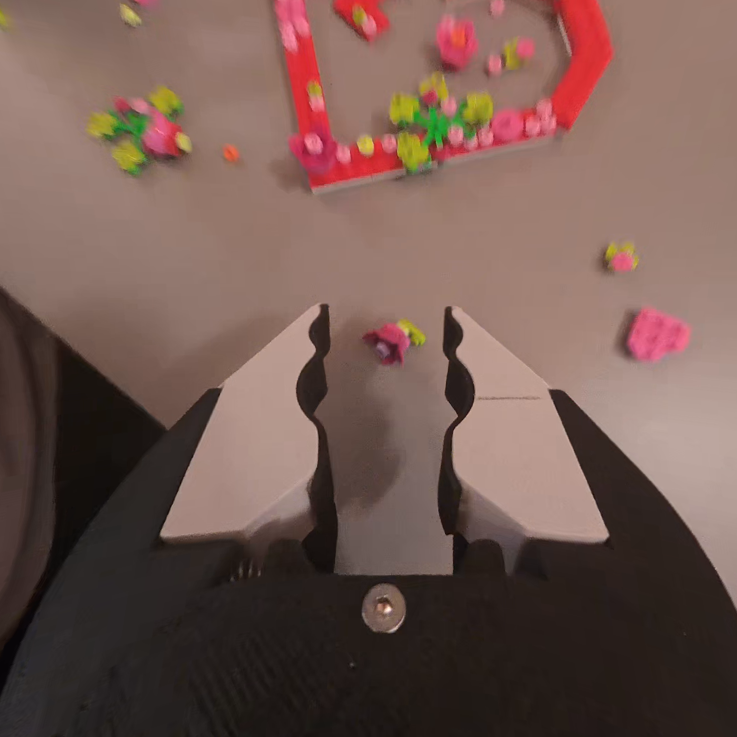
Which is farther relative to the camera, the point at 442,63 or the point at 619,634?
the point at 442,63

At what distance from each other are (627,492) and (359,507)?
13.6cm

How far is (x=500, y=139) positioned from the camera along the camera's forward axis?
0.597 ft

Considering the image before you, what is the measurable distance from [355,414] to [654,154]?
203mm

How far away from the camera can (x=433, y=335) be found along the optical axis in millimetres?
188

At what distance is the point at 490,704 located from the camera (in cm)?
4.4

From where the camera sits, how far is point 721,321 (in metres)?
0.173

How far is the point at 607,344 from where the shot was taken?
17.9 cm

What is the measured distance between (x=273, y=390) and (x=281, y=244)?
12.9 centimetres

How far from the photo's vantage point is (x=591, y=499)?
0.222ft

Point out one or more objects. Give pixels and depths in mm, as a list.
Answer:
- lime leaf (414, 332): 183 mm

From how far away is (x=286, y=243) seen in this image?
0.200m

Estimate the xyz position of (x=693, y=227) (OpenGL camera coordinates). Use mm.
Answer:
(163, 71, -177)

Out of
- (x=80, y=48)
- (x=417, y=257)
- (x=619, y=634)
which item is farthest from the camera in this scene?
(x=80, y=48)

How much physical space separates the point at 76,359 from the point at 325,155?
246 millimetres

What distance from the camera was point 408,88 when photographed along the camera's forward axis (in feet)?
0.649

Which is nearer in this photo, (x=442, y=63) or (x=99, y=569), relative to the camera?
(x=99, y=569)

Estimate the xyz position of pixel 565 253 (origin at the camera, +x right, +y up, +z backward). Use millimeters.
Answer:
(100, 59, -183)
